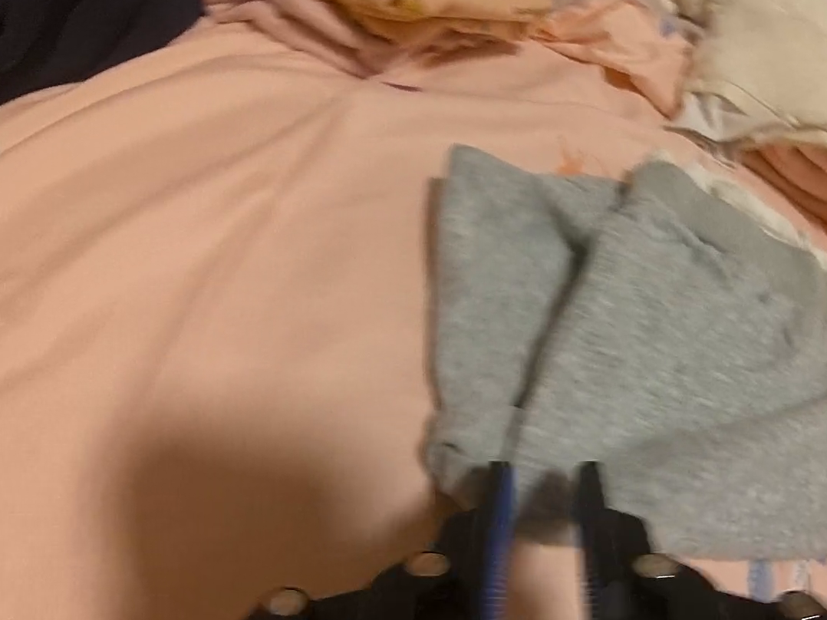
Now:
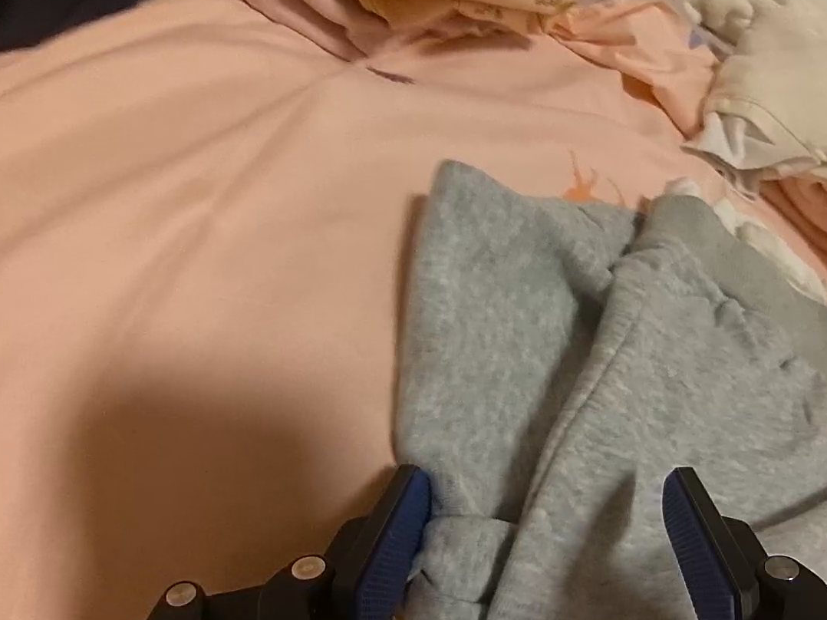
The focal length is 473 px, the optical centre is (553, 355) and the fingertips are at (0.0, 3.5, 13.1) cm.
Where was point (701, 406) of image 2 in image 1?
[678, 321]
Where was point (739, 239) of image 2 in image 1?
[712, 195]
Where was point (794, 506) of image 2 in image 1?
[777, 411]
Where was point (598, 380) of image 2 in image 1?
[585, 297]
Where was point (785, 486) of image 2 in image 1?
[769, 396]
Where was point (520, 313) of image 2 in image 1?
[525, 258]
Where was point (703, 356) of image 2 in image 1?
[678, 283]
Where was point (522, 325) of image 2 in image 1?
[526, 267]
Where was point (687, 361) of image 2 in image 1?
[663, 286]
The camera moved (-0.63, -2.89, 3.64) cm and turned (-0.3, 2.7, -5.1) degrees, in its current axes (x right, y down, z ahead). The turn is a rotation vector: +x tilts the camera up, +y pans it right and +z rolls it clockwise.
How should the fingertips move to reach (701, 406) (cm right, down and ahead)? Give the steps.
Same point in image 1: (678, 321)
Lens distortion: small
Corrected for the turn = (678, 321) rotated by (0.3, -2.7, 5.1) degrees = (657, 329)
Disparity in y = 329 − 406 = -77 px
Pixels from centre = 329 − 355 = -26 px
Depth = (focal length × move down − pixels from centre × move ahead) / disparity = (473 × (-2.89) − (-26) × 3.64) / (-77) = (-1366.97 − (-94.64)) / (-77) = -1272.33 / (-77) = 16.5 cm
Right of the camera ≈ 5.4 cm
Down from the camera ≈ 1.8 cm
Offset = (right, down, depth) − fingertips = (5.4, 1.8, 16.5) − (0.0, 3.5, 13.1) = (5.4, -1.7, 3.4) cm
Is that point where the fingertips would close? no
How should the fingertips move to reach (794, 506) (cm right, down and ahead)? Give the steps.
Same point in image 1: (777, 411)
Lens distortion: too large to triangulate
Depth ≈ 17.4 cm
Right of the camera ≈ 10.2 cm
Down from the camera ≈ 6.3 cm
Offset = (right, down, depth) − fingertips = (10.2, 6.3, 17.4) − (0.0, 3.5, 13.1) = (10.2, 2.8, 4.3) cm
Is that point where the fingertips would close? no
